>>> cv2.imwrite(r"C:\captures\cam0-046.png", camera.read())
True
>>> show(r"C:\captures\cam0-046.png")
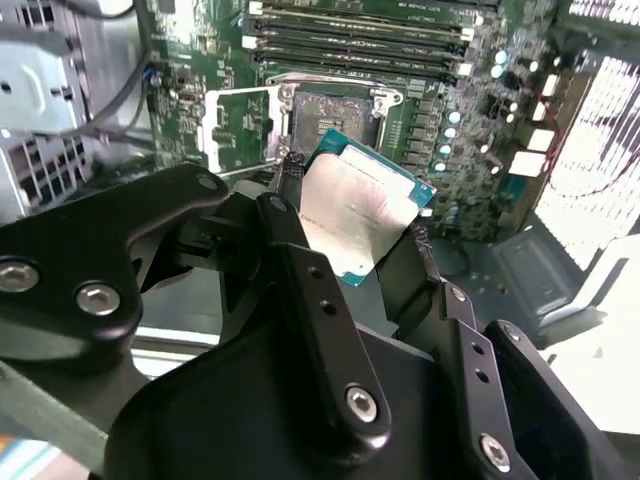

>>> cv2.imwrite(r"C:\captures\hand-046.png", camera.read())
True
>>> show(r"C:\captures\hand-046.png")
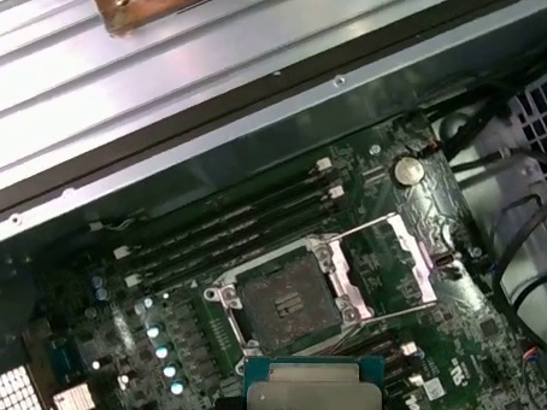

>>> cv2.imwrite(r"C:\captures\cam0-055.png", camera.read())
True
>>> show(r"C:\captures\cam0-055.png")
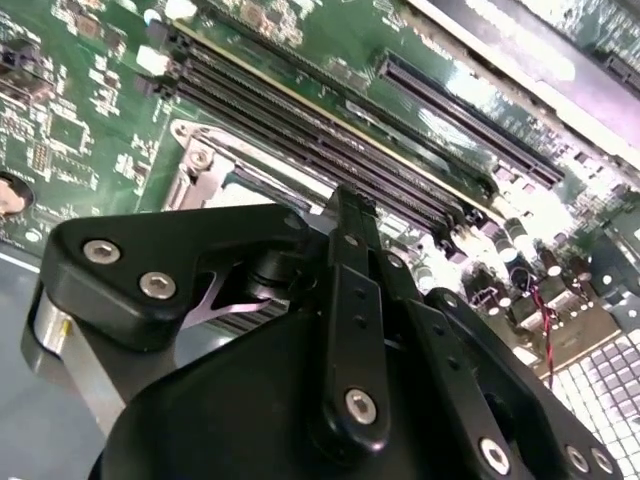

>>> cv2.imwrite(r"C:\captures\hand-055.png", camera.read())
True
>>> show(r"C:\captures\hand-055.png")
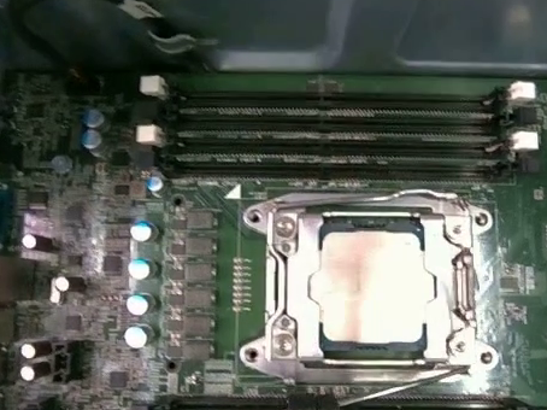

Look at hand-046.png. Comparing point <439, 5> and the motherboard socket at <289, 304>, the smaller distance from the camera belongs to point <439, 5>.
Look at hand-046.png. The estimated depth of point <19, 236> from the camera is 19.6 cm.
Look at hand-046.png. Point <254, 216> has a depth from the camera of 33.4 cm.
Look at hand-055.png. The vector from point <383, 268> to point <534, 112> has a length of 8.5 cm.
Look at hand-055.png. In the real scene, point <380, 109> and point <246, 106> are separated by 5.7 cm, point to point.
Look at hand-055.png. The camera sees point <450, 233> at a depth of 19.0 cm.
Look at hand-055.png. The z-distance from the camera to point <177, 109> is 19.7 cm.
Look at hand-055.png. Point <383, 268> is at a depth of 18.6 cm.
